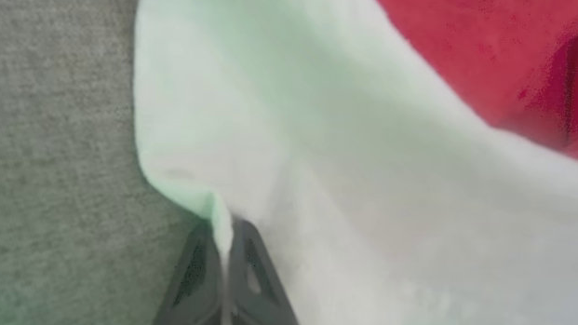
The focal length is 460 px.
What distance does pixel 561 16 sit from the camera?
0.556ft

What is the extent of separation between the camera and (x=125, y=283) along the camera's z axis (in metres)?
0.092

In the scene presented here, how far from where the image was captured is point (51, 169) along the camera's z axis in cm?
8.7

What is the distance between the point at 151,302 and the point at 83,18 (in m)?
0.063

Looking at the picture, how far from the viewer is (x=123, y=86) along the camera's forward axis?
9.8 cm

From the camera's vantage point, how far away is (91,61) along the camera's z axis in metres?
0.095

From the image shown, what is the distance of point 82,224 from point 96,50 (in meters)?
0.038

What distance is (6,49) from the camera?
8.6 cm

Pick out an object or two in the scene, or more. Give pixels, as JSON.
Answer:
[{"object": "sleeve", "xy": [344, 227]}]

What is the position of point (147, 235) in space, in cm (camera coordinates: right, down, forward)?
(-3.0, 1.6, 9.6)

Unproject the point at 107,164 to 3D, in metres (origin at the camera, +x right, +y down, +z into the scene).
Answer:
(-0.038, 0.000, 0.093)

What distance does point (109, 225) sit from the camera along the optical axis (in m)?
0.092

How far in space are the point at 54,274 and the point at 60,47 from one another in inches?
1.85

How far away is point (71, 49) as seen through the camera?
9.3 cm
